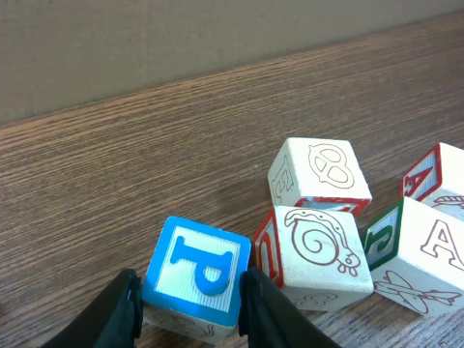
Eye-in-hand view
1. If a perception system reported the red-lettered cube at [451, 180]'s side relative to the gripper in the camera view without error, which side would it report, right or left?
Right.
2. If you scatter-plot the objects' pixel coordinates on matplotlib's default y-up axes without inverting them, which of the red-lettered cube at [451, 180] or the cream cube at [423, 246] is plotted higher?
The cream cube.
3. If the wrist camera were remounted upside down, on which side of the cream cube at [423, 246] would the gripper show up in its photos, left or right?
Right.
